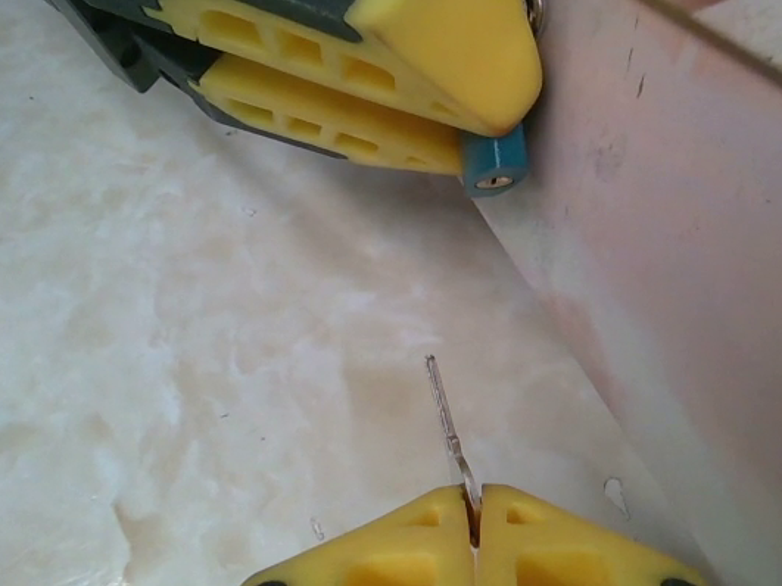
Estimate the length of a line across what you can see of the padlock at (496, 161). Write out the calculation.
Real size ~ 1.3 cm
Edges: (463, 168), (527, 156)
Size in the image = sqrt((527 - 463)**2 + (168 - 156)**2) = 65 px
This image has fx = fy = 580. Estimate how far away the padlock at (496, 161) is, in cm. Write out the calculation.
Depth = focal length * real size / size in the image = 580 * 1.3 / 65 = 11.6 cm
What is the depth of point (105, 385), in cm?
19.5
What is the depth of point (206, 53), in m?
0.120
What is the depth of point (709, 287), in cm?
9.2
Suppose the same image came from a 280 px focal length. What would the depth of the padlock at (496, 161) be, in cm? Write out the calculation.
Depth = focal length * real size / size in the image = 280 * 1.3 / 65 = 5.6 cm
